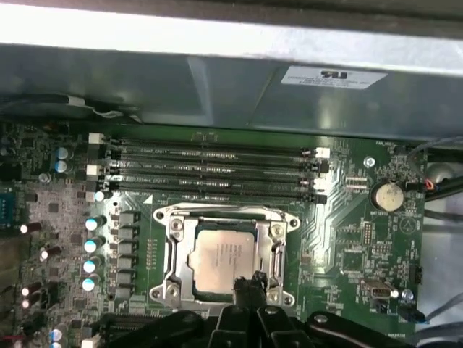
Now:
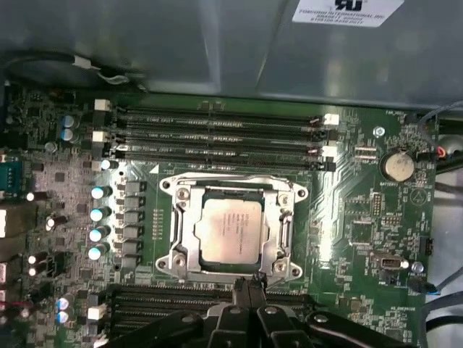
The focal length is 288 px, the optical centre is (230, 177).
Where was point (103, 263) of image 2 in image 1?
[97, 293]
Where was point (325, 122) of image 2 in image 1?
[316, 155]
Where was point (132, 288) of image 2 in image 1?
[126, 317]
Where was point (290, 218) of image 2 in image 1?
[282, 248]
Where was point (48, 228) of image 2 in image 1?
[42, 259]
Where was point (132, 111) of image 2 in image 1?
[126, 142]
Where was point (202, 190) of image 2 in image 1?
[196, 221]
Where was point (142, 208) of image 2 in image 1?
[136, 238]
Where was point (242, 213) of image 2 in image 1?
[235, 244]
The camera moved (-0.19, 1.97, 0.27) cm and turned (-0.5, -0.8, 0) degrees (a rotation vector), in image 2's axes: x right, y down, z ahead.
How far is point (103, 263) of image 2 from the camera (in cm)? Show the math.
Match in image 1: (97, 293)
Lens distortion: small
With the camera's turn undone = (97, 293) rotated by (0.5, 0.8, 0) degrees = (102, 289)
Disparity in y = 289 - 263 = 26 px
Pixels from centre = 289 - 177 = 112 px
Depth = (focal length * move down - pixels from centre * move ahead) / disparity = (288 * 1.97 - 112 * 0.27) / 26 = (567.36 - 30.24) / 26 = 537.12 / 26 = 20.7 cm
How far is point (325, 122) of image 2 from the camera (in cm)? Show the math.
Match in image 1: (316, 155)
Lens distortion: small
With the camera's turn undone = (316, 155) rotated by (0.5, 0.8, 0) degrees = (320, 152)
Disparity in y = 152 - 122 = 30 px
Pixels from centre = 152 - 177 = -25 px
Depth = (focal length * move down - pixels from centre * move ahead) / disparity = (288 * 1.97 - (-25) * 0.27) / 30 = (567.36 - (-6.75)) / 30 = 574.11 / 30 = 19.1 cm
